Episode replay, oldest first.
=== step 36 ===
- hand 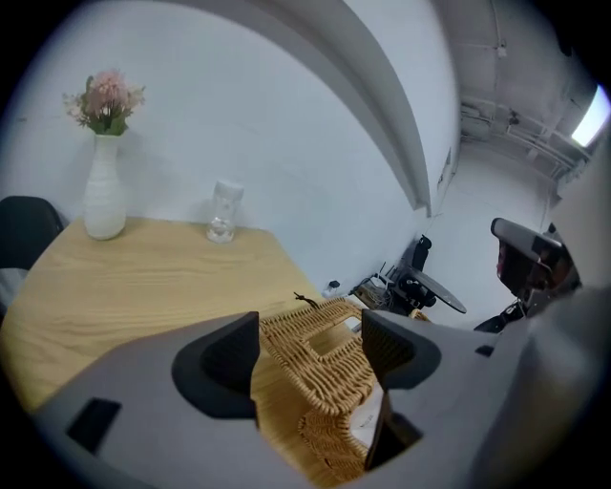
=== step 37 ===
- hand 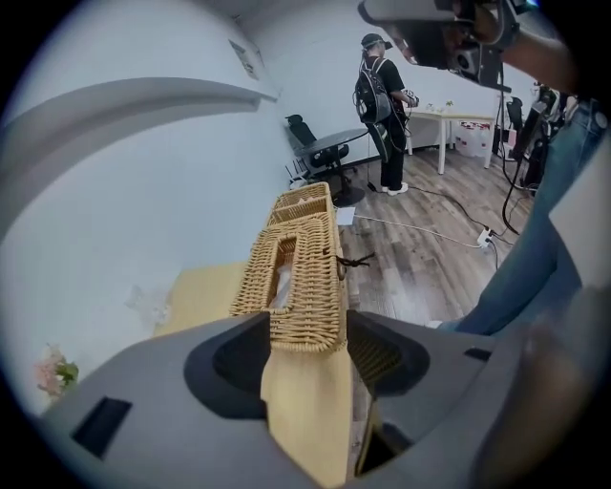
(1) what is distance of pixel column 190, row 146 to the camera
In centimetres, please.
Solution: Its depth is about 54.7 centimeters.
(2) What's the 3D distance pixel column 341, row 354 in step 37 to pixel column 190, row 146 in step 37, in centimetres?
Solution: It comes to 101.3 centimeters.
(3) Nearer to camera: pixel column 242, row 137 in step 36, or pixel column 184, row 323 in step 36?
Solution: Going with pixel column 184, row 323 in step 36.
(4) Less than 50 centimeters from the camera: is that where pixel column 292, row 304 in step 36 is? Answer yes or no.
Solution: Yes
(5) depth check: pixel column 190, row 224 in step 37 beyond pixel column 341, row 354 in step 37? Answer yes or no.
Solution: Yes
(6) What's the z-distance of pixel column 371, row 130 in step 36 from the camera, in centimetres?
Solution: The camera is 54.9 centimeters from pixel column 371, row 130 in step 36.
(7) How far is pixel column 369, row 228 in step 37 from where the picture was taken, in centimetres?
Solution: Close to 123.7 centimeters.
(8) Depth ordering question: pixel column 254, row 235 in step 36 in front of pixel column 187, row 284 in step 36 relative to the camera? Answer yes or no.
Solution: No
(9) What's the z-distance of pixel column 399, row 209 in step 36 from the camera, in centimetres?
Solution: The camera is 122.2 centimeters from pixel column 399, row 209 in step 36.
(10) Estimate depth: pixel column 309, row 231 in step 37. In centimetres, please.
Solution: The depth is 21.9 centimeters.
